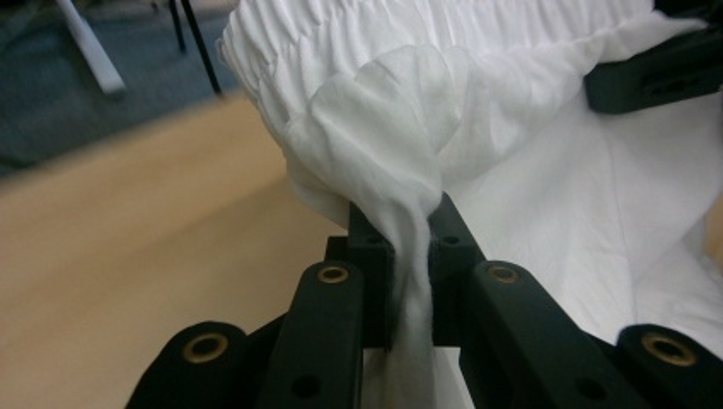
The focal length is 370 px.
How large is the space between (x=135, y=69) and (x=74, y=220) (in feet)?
4.623

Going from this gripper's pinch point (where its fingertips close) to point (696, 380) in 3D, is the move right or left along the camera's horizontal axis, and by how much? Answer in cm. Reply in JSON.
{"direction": "right", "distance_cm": 3.6}

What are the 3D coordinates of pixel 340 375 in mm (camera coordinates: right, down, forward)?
(-3, 23, 50)

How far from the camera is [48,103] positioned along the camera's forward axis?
4.183 feet

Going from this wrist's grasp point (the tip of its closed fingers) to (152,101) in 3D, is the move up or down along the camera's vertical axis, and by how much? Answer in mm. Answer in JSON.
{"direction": "up", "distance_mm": 367}

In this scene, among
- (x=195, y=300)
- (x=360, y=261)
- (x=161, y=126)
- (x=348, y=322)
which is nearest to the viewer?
(x=348, y=322)

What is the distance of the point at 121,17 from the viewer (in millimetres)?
1617

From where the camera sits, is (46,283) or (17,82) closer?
(46,283)

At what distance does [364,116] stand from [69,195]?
285mm

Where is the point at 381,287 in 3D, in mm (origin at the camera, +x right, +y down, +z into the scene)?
(5, 18, 80)

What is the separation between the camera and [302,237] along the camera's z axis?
0.261 m

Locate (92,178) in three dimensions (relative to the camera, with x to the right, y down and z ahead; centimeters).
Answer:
(-20.9, -2.0, 28.6)

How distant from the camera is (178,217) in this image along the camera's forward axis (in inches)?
10.55

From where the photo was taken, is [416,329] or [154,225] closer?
[416,329]

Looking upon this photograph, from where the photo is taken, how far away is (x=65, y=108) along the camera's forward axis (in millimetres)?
1262

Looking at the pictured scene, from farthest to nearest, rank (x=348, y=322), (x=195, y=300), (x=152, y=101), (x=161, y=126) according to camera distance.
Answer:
(x=152, y=101) → (x=161, y=126) → (x=195, y=300) → (x=348, y=322)

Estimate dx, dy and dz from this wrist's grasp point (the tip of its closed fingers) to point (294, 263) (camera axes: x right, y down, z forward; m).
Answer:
(-0.055, 0.034, 0.137)

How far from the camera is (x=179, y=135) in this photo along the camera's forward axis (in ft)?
1.042

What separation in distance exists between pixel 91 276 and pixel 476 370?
0.855ft

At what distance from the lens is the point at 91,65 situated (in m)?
1.354

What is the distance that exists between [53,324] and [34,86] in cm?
156.6

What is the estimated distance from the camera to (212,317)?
0.741ft

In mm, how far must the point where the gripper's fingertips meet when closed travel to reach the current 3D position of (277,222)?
171

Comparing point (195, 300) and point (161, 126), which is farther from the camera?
point (161, 126)

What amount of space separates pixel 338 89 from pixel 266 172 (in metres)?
0.210

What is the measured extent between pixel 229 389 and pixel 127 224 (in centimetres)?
25.8

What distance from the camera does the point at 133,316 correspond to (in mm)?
224
